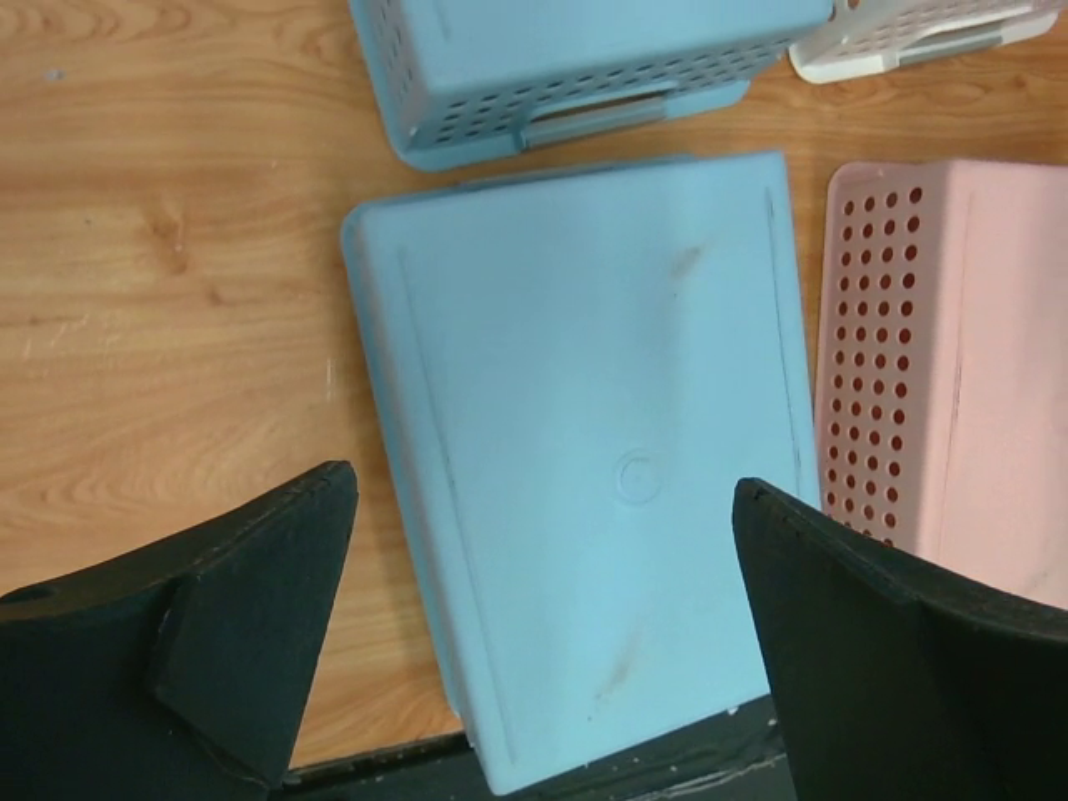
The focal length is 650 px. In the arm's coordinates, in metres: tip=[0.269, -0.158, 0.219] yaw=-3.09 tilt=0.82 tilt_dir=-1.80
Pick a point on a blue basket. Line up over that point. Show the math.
Blue basket: at (584, 334)
Spot straight below the gripper: (461, 424)
Offset right in the picture ≈ 0.052 m
Offset up in the picture ≈ 0.038 m
Picture right, in the arm's axes = (cos(yaw), sin(yaw)) = (cos(-3.09), sin(-3.09)) = (-0.999, -0.052)
Picture up, in the arm's axes = (-sin(yaw), cos(yaw)) = (0.052, -0.999)
Move = offset right · picture right + offset up · picture up = 0.052 · (-0.999, -0.052) + 0.038 · (0.052, -0.999) = (-0.050, -0.041) m
New position = tip + move = (0.269, -0.158) + (-0.050, -0.041) = (0.219, -0.199) m
Distance to move = √((-0.050)² + (-0.041)²) = 0.065 m
Already lined up (within 0.02 m)? 0.065 ≥ 0.02, so no
